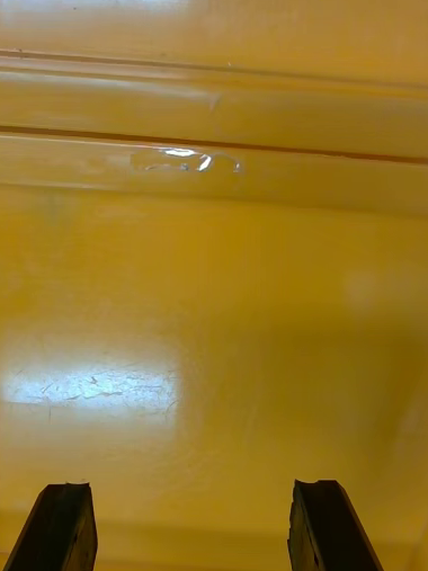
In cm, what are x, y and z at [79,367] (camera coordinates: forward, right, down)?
(23.1, -7.1, 4.4)

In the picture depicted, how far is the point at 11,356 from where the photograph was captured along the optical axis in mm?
229

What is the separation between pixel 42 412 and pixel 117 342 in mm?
66

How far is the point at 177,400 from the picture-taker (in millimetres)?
239

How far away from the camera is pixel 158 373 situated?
9.13 inches

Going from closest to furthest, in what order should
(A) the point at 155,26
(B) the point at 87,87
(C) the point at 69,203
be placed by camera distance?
1. (B) the point at 87,87
2. (A) the point at 155,26
3. (C) the point at 69,203

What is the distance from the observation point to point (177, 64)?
0.562 feet

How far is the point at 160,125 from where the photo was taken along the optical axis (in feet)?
0.399

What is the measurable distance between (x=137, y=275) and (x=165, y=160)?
91mm

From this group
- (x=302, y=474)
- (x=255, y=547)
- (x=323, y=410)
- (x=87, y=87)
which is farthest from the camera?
(x=255, y=547)

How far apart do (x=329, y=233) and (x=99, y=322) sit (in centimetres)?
11.8

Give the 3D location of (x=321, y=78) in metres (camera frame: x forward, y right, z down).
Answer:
(0.174, 0.042, -0.081)

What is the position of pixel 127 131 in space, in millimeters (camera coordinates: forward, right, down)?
(122, -24, -43)

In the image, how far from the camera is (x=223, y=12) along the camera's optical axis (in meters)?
0.165

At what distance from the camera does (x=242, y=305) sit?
21.5 cm

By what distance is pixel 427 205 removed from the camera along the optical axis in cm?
13.0

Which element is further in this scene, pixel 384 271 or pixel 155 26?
pixel 384 271

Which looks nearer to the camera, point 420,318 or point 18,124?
point 18,124

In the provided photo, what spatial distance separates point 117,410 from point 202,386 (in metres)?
0.050

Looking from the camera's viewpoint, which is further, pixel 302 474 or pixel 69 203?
pixel 302 474

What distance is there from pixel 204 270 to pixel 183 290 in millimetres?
14

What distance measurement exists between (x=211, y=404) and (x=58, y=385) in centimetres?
8.4

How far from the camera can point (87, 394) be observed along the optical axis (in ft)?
0.782
